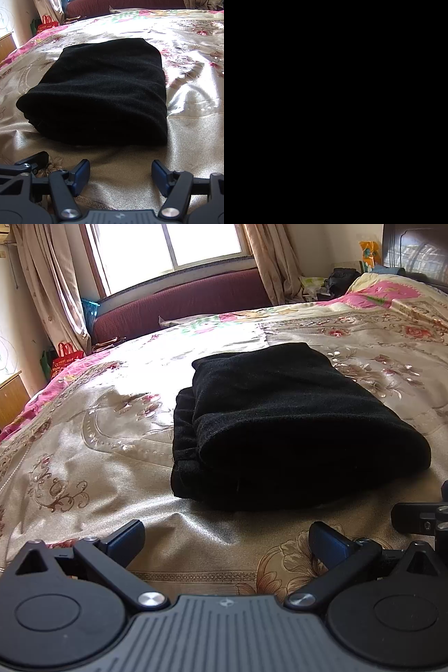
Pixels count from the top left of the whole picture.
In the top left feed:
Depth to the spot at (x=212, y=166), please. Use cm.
That's 14.6 centimeters.
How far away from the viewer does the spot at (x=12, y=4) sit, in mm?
It's 1736 millimeters away.
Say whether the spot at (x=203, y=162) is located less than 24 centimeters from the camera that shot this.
Yes
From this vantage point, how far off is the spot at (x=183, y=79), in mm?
Roughly 286 millimeters.
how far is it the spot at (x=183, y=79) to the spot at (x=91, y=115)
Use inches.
I get 7.6 inches.
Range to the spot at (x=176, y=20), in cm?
It's roughly 69.9 centimeters from the lens.
